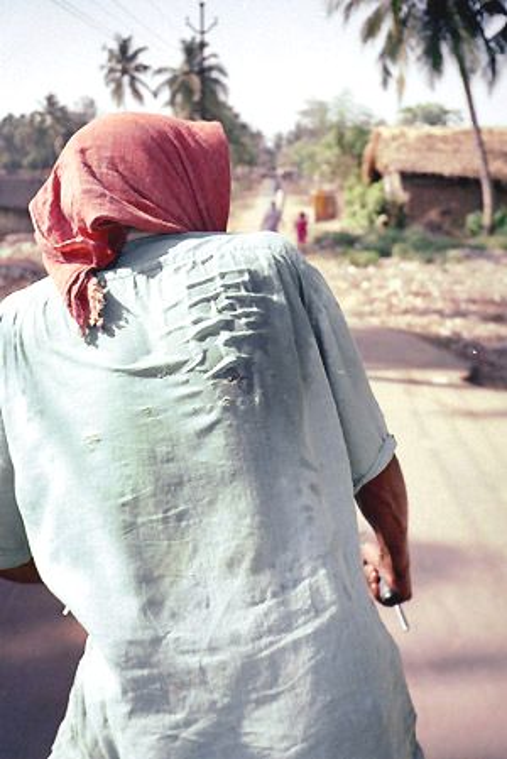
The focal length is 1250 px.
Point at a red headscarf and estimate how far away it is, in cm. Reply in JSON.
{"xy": [127, 193], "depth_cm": 148.0}
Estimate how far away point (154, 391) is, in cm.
144.7
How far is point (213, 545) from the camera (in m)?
1.44
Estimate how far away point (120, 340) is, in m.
1.46
